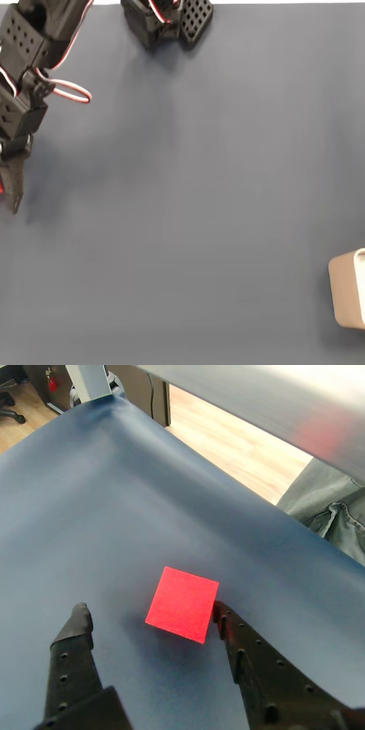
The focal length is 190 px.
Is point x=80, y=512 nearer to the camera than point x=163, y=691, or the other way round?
point x=163, y=691
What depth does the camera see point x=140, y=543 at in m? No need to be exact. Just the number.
0.17
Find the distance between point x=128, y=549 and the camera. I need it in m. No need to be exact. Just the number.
0.16
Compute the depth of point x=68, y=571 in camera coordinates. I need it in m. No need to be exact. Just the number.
0.16
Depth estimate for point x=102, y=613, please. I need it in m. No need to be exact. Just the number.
0.15
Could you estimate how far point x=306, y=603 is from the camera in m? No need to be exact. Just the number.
0.15
